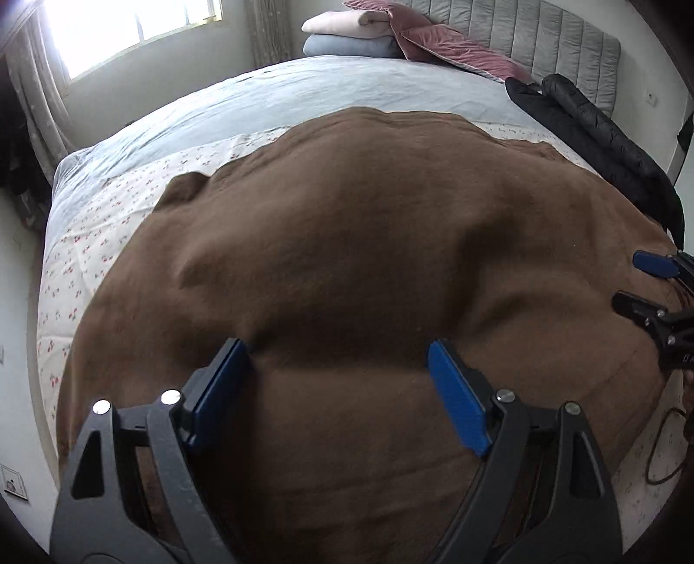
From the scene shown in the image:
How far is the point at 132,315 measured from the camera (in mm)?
118

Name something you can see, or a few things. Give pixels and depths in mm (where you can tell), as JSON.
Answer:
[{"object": "floral sheet", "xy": [86, 243]}, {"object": "large brown garment", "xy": [348, 243], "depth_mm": 121}]

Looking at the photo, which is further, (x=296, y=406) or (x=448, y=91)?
(x=448, y=91)

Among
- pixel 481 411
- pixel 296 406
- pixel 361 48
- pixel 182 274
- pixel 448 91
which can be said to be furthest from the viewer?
pixel 361 48

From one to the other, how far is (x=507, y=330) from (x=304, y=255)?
10.0cm

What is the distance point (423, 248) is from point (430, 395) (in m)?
0.066

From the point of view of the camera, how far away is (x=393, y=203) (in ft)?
0.430

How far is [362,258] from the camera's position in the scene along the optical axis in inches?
4.65

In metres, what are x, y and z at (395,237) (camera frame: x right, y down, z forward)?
(0.028, -0.018, 0.123)

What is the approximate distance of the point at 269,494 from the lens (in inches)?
2.75

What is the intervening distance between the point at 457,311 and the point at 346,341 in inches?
2.03

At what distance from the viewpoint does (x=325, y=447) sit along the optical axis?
81 mm

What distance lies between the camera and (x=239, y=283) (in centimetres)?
12.1

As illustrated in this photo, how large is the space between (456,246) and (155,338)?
157mm

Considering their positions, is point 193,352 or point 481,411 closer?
point 481,411

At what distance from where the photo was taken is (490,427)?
0.059 meters

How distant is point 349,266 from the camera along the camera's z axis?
0.117 metres

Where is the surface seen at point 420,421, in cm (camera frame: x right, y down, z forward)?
(3.0, 5.3, 8.3)
